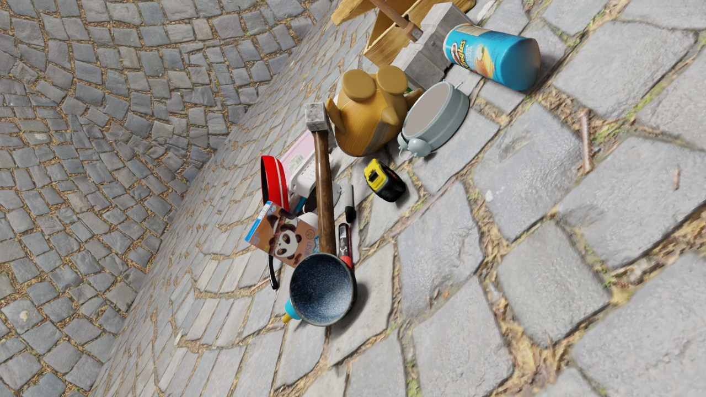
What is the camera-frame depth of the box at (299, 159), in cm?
138.3
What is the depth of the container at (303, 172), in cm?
119.3
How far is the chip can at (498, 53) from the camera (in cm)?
79.1
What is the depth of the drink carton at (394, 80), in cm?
112.0
